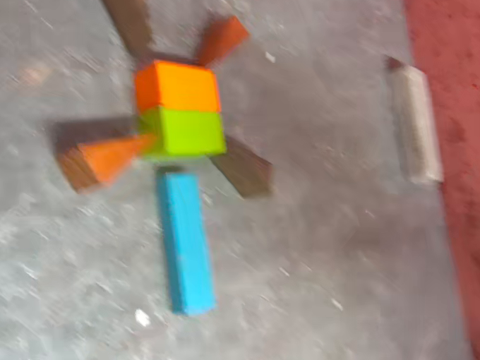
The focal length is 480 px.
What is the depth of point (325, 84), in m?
0.578
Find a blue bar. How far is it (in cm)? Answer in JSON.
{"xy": [178, 188], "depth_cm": 34.2}
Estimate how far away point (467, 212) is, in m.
0.797
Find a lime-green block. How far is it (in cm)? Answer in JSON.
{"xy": [187, 132], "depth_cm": 33.8}
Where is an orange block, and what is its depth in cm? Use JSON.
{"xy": [168, 85], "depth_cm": 33.4}
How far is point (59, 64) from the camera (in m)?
0.308
